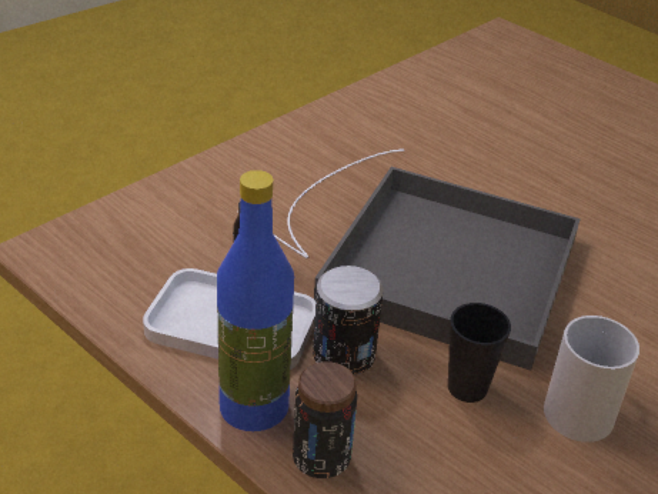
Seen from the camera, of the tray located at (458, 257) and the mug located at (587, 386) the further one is the tray.
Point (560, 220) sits 1290mm from the camera.
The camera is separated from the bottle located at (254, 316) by 909mm.
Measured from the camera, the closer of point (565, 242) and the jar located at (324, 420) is the jar located at (324, 420).
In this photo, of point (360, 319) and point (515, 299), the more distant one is point (515, 299).
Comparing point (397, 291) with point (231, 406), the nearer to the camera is point (231, 406).
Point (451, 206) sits 1350mm from the camera.
